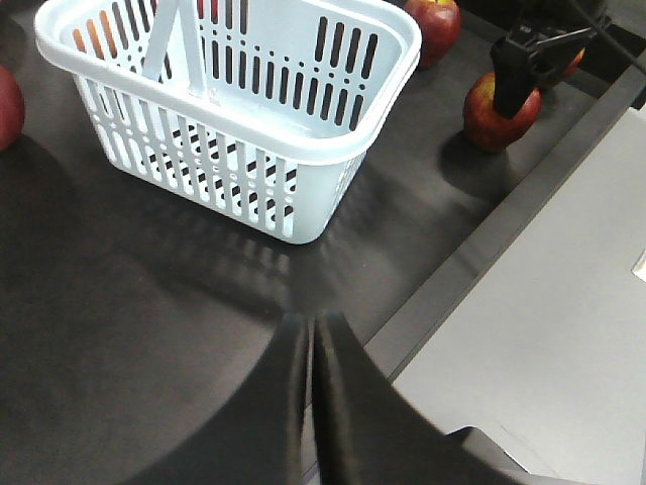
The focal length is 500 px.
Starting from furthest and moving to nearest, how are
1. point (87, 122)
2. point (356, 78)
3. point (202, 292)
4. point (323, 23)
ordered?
point (323, 23) > point (87, 122) > point (356, 78) > point (202, 292)

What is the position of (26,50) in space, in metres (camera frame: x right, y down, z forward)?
(-0.338, -0.207, 0.585)

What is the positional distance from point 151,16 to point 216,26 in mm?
62

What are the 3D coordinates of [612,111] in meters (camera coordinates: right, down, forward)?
(0.296, -0.115, 0.503)

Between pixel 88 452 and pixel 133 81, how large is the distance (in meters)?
0.253

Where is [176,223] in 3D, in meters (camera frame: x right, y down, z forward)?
(-0.127, -0.002, 0.455)

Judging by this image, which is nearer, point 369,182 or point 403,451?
point 403,451

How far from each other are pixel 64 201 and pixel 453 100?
1.458 feet

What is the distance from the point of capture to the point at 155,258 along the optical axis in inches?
16.98

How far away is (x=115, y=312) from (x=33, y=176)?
6.83 inches

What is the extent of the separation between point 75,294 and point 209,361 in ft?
0.406

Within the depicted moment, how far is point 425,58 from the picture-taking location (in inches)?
24.14

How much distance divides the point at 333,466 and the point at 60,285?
0.396m

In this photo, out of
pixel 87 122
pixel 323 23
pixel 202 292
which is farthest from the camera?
pixel 323 23

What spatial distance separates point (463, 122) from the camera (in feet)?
1.916

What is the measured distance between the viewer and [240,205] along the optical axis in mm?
437

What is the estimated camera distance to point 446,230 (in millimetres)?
483

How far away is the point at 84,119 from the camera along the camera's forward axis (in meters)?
0.523

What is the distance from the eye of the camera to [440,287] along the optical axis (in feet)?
1.178

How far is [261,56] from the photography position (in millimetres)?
510

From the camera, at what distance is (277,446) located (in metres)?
0.066

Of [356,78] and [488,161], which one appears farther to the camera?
[488,161]

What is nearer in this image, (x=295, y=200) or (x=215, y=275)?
(x=295, y=200)
